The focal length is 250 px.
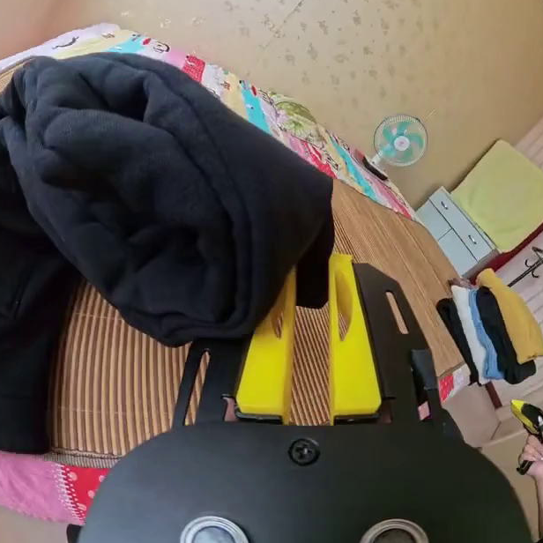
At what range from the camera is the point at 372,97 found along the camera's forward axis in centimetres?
142.2

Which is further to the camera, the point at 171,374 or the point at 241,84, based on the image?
the point at 241,84

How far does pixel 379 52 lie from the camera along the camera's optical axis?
1.156m

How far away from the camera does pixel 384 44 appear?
1109 millimetres

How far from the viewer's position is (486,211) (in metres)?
1.794

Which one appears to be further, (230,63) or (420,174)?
(420,174)

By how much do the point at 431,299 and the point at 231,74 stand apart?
1.608 meters

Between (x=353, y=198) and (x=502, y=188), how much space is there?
204.9 centimetres

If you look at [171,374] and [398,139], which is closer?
[171,374]

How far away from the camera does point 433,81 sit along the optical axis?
4.261 ft

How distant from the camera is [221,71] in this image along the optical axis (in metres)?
1.156

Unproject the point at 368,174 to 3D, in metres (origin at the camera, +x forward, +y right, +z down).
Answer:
(1.477, 0.622, -0.644)

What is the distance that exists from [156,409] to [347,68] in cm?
189.1

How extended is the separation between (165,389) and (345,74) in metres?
1.858

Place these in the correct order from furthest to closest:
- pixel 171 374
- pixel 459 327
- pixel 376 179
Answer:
pixel 376 179, pixel 459 327, pixel 171 374

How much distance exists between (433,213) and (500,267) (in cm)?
91.9

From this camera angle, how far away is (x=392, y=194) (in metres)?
1.477

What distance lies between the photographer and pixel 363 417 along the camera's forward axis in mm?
59

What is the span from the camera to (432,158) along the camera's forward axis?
6.113ft

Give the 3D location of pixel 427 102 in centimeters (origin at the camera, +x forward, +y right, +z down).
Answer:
(144.3, 120.0, -136.5)

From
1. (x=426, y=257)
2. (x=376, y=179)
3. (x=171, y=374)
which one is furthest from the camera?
(x=376, y=179)

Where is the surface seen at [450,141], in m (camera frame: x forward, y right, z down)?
(1.729, 1.638, -1.228)

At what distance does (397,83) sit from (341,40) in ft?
1.796
